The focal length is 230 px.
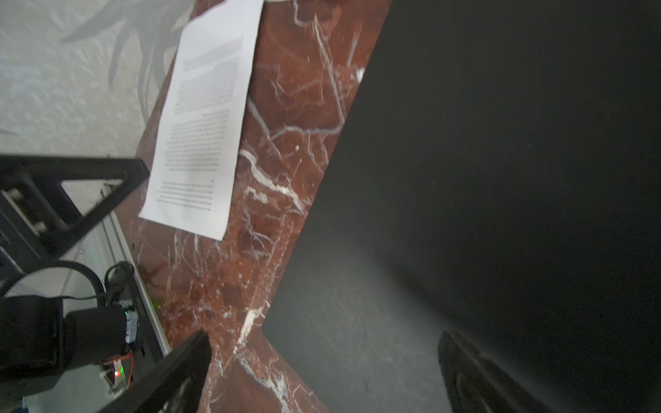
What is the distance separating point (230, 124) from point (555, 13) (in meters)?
0.279

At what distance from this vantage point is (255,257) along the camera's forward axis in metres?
0.224

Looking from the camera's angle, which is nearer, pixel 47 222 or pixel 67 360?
pixel 47 222

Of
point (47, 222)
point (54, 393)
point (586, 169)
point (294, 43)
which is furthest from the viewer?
point (54, 393)

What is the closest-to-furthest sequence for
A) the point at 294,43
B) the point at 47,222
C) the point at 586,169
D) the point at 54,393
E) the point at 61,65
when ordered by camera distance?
the point at 586,169, the point at 47,222, the point at 294,43, the point at 61,65, the point at 54,393

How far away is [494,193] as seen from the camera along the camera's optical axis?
0.130 metres

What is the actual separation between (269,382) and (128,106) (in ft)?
1.751

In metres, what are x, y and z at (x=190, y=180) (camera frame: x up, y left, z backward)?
(0.035, 0.175, -0.308)

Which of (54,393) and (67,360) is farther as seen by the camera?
(54,393)

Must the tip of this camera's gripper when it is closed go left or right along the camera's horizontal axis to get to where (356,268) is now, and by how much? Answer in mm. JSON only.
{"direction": "right", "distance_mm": 25}

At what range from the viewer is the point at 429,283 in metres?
0.141

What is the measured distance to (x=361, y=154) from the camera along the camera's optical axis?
0.178 m

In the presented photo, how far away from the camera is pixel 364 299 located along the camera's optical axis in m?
0.161

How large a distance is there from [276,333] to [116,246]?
388 mm

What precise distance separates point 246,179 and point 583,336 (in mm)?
258

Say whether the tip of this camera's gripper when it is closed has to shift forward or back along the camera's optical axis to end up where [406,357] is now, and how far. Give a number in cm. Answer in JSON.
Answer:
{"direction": "forward", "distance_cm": 4.7}

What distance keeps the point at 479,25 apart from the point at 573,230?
0.125m

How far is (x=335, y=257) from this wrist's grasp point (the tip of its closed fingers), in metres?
0.085

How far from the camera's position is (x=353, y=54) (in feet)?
0.646

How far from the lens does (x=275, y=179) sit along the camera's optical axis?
0.224 metres

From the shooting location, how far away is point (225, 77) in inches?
11.70

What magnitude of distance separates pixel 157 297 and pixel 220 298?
0.136m

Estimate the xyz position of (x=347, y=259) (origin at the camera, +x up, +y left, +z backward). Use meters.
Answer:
(-0.035, -0.018, -0.172)

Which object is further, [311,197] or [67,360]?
[67,360]

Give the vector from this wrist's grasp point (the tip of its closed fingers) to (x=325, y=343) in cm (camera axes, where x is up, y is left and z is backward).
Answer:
(-4.3, -0.3, -7.7)

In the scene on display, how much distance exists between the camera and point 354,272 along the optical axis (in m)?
0.167

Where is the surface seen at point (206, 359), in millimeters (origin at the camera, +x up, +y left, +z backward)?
(-55, 45, -91)
